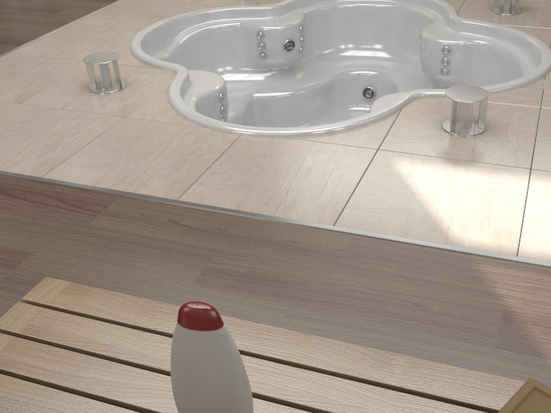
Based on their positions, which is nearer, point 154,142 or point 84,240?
point 84,240

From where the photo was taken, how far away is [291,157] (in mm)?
2235

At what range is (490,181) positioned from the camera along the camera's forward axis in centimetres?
202

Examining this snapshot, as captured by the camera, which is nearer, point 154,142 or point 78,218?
point 78,218

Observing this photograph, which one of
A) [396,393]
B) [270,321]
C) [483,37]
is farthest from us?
[483,37]

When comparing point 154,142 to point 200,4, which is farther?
point 200,4

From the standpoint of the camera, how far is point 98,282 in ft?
5.67

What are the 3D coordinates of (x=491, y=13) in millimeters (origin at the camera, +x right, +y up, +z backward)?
(1154, 1028, -3485)

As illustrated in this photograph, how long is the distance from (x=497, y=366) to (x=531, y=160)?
3.11 feet

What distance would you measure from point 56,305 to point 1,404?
10.4 inches

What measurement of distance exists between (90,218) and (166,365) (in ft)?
2.76

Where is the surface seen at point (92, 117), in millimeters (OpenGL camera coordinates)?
(-702, 341, -2615)

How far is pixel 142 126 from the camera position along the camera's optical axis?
2523 millimetres

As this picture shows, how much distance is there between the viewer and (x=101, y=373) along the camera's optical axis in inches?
49.8

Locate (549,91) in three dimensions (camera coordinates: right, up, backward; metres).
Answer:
(1.08, 0.45, -2.58)

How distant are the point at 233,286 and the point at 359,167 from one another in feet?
2.26

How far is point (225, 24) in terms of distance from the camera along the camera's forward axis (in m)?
3.76

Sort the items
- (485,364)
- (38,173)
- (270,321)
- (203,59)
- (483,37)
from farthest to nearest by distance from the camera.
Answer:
(203,59), (483,37), (38,173), (270,321), (485,364)

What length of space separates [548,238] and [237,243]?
0.84 meters

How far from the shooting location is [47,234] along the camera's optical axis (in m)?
1.93

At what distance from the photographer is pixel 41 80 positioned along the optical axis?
2998 mm

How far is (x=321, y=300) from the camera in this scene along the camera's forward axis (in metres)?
1.61

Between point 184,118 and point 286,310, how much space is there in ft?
3.92
